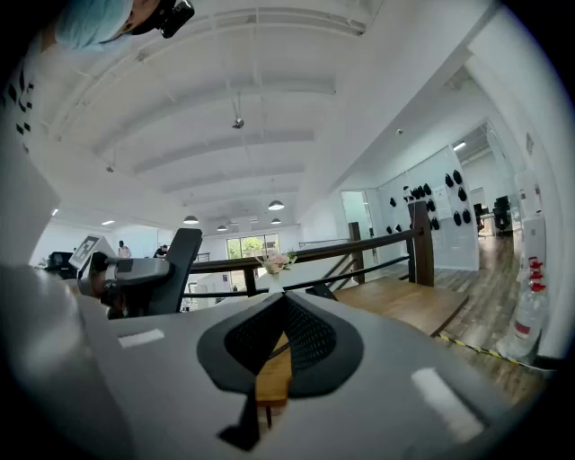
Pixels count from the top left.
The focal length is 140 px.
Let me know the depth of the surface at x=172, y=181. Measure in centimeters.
401.9
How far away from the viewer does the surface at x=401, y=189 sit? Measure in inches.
120.9
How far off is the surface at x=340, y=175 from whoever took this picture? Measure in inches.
108.1
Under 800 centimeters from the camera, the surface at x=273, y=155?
yes
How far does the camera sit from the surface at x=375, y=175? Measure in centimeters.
363.1
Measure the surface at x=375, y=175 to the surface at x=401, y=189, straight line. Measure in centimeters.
88.6
